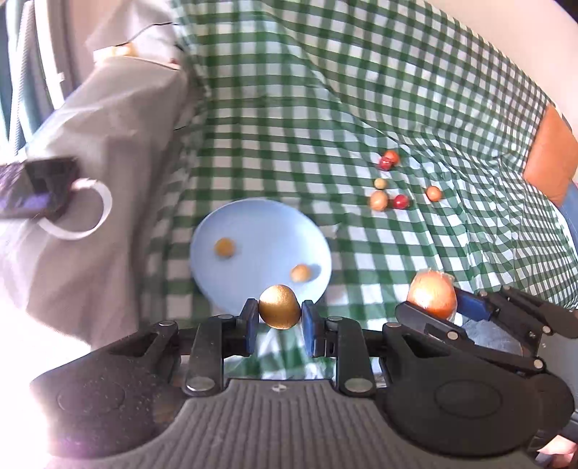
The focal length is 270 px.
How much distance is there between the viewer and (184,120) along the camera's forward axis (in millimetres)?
512

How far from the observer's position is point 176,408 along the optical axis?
0.157ft

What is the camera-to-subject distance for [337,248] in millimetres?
434

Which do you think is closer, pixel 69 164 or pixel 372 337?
pixel 372 337

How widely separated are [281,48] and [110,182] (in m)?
0.508

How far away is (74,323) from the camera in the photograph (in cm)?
18.7

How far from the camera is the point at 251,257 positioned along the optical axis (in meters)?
0.388

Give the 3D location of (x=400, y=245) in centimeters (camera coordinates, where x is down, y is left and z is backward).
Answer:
(1.0, -22.3, -46.8)

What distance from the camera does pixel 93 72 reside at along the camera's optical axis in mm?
325

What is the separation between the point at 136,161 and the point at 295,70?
0.447m

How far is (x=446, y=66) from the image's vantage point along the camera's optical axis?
573 mm

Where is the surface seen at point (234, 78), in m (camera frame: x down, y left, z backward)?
(-0.392, 0.112, -0.559)

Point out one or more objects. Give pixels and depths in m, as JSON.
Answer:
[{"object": "pale blue round plate", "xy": [260, 223], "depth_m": 0.420}, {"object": "small golden-brown round fruit", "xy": [278, 306], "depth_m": 0.127}]

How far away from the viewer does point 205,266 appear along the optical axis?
1.157 feet

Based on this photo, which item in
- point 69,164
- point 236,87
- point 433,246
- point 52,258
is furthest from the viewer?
point 236,87

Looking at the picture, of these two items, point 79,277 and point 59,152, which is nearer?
point 79,277

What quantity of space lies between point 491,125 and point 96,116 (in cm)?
112.4

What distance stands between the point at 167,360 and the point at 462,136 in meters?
1.015
